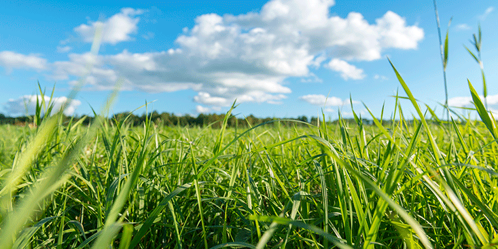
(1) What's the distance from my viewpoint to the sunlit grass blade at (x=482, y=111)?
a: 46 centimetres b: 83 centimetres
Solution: a
